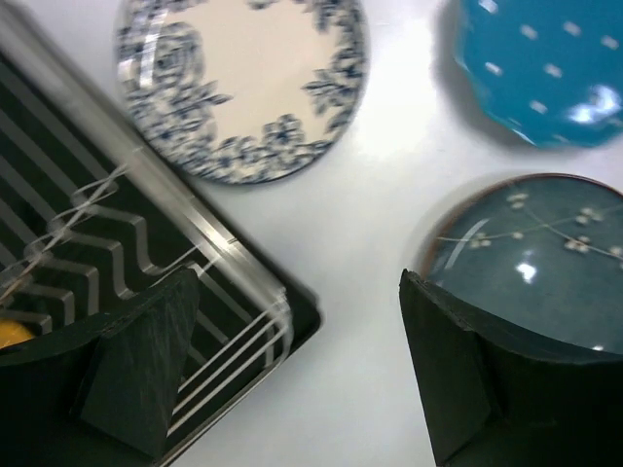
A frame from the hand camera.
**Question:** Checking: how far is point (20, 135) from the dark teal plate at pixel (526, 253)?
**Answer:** 45.5 centimetres

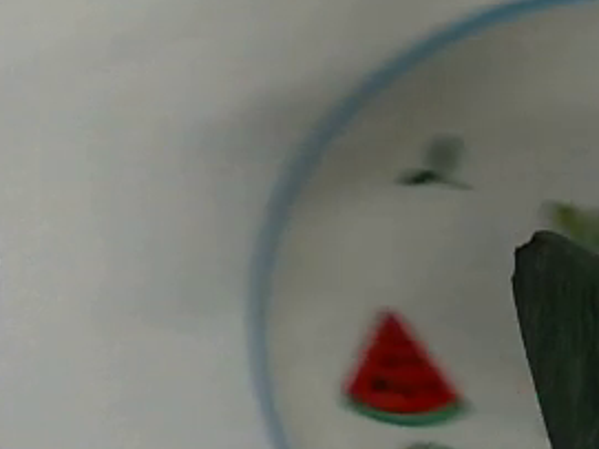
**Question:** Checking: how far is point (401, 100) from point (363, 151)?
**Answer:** 1.8 centimetres

